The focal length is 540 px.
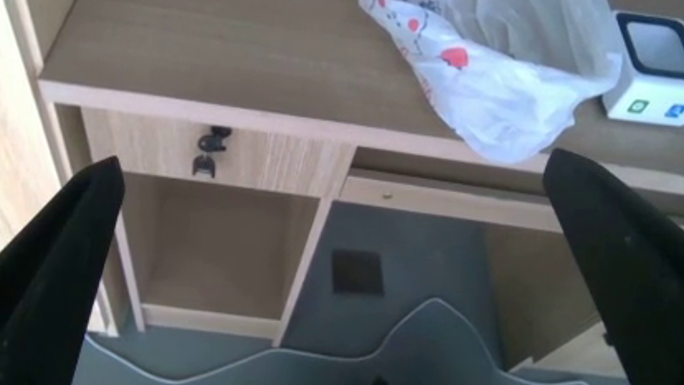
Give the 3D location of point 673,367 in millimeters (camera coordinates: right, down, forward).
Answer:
(53, 28, 93)

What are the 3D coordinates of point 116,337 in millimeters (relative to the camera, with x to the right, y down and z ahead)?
(-453, 294, 1036)

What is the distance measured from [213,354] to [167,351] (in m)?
0.093

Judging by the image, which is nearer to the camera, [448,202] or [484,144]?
[484,144]

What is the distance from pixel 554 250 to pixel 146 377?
0.820 meters

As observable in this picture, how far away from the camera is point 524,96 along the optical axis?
520 mm

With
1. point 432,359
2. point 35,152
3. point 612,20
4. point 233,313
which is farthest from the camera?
point 432,359

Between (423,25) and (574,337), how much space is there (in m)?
0.707

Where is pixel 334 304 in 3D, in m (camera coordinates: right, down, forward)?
(-0.019, 0.245, 1.174)

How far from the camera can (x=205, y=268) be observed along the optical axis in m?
1.024

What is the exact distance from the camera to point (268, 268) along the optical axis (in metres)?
1.058

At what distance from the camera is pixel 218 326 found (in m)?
1.044

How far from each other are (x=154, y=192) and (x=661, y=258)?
920mm

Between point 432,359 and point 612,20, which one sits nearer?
point 612,20

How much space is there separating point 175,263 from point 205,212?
0.429 ft

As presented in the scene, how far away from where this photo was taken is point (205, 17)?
0.581 m

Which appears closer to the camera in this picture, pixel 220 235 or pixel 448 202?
pixel 448 202

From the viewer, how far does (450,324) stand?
3.954 ft

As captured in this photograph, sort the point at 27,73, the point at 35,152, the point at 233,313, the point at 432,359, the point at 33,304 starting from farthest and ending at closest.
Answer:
1. the point at 432,359
2. the point at 233,313
3. the point at 35,152
4. the point at 27,73
5. the point at 33,304

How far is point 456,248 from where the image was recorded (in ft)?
4.335

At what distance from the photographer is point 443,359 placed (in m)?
1.159

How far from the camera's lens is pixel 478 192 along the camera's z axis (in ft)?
2.154

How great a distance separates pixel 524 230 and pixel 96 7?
943 millimetres
